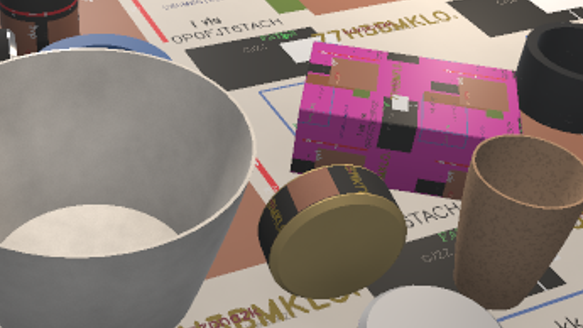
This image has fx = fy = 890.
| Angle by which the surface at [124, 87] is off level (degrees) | 77 deg |
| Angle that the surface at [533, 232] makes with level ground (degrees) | 86 deg |
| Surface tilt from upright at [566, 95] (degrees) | 0 deg |
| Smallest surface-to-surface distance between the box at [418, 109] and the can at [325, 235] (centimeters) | 7 cm |
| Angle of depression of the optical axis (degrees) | 38 deg |
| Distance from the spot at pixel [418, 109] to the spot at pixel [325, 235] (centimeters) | 16 cm |
